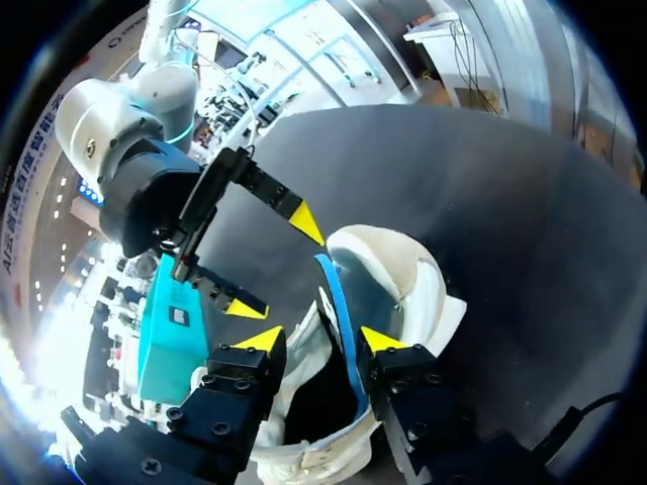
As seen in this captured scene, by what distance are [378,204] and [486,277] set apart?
159 millimetres

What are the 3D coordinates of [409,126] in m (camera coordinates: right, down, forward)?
(0.140, -0.192, 0.282)

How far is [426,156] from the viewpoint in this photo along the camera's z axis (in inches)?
9.47

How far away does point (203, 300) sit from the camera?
1.658ft

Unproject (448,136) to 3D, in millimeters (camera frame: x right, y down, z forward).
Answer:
(173, -151, 227)

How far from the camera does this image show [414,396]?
0.06m

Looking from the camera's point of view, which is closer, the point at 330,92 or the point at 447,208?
the point at 447,208

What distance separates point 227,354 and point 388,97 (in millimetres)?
2230

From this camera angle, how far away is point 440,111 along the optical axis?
0.25m

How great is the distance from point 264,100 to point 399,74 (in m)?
1.28

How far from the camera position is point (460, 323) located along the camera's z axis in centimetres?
14.7

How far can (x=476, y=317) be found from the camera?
139 millimetres

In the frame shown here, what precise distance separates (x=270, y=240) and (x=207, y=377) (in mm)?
340

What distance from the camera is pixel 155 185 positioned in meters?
0.09

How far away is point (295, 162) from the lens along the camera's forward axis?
1.558 feet

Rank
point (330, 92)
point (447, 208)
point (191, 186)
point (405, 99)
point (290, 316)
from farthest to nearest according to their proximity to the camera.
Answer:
point (405, 99), point (330, 92), point (290, 316), point (447, 208), point (191, 186)

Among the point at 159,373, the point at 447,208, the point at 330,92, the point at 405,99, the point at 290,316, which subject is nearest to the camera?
the point at 447,208

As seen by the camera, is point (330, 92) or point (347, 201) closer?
point (347, 201)

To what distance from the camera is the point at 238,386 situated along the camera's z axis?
0.204 ft

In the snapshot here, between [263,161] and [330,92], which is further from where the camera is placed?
[330,92]

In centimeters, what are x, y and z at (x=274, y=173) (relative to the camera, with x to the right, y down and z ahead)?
(-12.5, -19.5, 53.1)

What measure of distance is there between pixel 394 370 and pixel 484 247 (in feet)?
0.52

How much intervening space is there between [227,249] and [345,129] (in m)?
0.41
